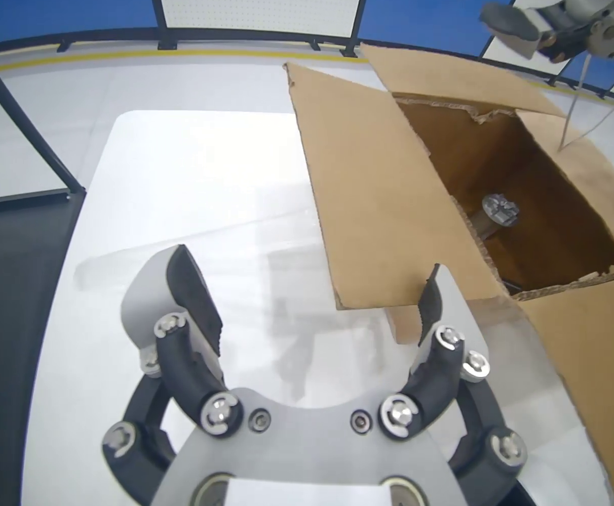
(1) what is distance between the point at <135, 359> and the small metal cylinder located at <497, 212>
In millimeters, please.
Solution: Roughly 477 millimeters in a straight line.
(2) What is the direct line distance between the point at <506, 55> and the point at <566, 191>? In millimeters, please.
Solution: About 3290 millimeters, straight-line.
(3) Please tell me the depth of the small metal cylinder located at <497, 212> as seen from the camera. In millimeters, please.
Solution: Approximately 328 millimeters.
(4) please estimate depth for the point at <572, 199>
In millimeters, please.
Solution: Its depth is about 282 millimeters.
